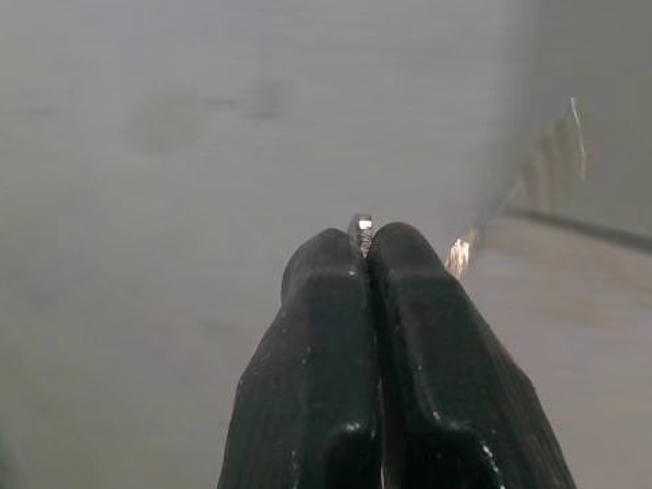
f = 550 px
What's the distance to the spot at x=612, y=343 from the camera position in cm?
23.9 cm

Depth to the spot at x=537, y=441, please. (Unit: cm)
6.1 cm

whats closer to the camera the spot at x=256, y=89 or the spot at x=466, y=109
the spot at x=466, y=109

Estimate the camera's range to the spot at x=218, y=74. (Unit: cm)
31.5 cm

how much behind the spot at x=369, y=4 is the spot at x=218, y=102
(Unit: cm)
7.9 cm

